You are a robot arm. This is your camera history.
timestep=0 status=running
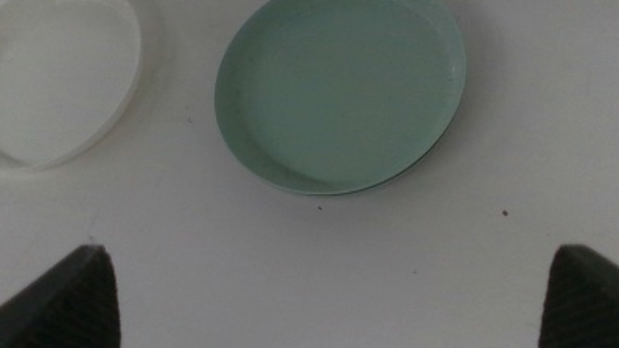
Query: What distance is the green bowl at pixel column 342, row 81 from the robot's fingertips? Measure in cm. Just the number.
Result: 41.2
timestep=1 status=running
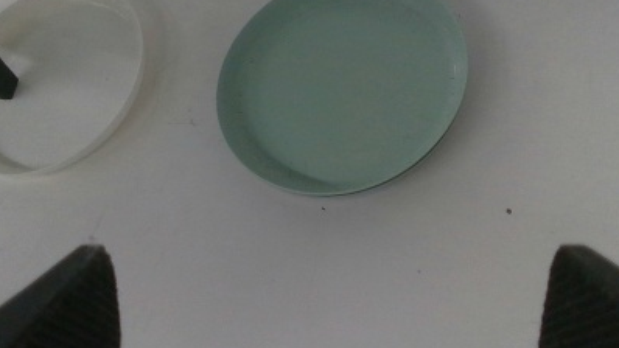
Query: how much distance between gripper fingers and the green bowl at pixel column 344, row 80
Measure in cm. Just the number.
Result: 41.2
